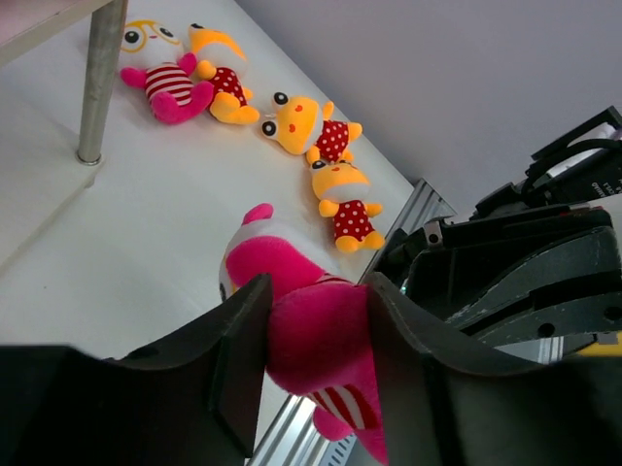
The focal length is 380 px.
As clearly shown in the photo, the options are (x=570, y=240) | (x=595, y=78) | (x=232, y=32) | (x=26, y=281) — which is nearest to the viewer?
(x=570, y=240)

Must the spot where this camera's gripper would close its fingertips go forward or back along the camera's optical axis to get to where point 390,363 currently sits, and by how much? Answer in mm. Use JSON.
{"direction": "back", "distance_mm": 36}

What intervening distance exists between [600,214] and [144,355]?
215 mm

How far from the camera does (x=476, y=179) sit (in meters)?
0.928

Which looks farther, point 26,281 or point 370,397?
point 26,281

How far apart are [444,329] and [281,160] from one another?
27.44 inches

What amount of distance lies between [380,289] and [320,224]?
24.54 inches

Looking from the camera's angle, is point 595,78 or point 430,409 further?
point 595,78

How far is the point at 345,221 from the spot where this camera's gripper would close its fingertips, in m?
0.571

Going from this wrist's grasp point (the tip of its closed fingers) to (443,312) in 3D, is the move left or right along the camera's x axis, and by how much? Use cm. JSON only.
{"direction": "right", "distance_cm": 6.4}

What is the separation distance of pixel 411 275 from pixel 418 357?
14.9 centimetres

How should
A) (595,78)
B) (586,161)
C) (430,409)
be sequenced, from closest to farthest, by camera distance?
(430,409) < (586,161) < (595,78)

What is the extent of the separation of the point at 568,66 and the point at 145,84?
2.480 feet

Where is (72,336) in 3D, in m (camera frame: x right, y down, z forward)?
(-0.297, 0.125, 0.458)

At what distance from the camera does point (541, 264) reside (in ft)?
0.618

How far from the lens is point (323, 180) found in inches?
28.55

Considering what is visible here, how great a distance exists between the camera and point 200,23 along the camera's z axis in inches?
31.73

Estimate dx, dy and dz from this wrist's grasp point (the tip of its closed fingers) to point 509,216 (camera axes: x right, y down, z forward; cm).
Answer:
(11.2, -2.9, 7.1)

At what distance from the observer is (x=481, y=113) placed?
32.46 inches

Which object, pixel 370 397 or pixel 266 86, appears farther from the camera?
pixel 266 86

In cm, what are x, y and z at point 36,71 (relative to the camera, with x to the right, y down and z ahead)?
(-42.5, -24.7, 57.1)

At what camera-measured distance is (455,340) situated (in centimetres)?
8.3

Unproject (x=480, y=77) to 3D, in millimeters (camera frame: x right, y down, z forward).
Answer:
(342, -325, 781)

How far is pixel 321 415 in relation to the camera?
222mm

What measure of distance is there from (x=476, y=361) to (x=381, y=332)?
0.177ft

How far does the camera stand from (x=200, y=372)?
0.248 ft

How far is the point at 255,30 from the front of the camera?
2.934 feet
